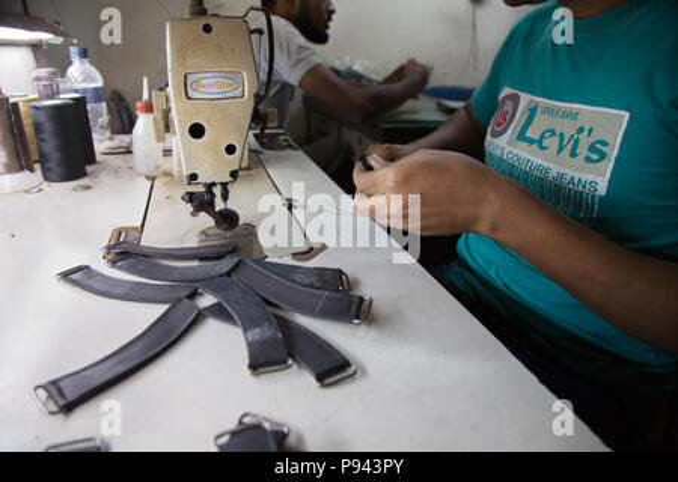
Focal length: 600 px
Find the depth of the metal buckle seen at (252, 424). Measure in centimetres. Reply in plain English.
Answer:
I'd say 46.0 cm.
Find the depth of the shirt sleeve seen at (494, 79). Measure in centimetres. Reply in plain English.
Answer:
I'd say 87.9 cm.
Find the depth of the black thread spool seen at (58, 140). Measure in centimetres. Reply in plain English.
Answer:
I'd say 85.0 cm.
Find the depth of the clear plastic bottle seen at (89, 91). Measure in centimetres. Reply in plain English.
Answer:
I'd say 110.7 cm.
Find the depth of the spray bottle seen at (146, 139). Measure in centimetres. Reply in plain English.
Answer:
I'd say 91.7 cm.
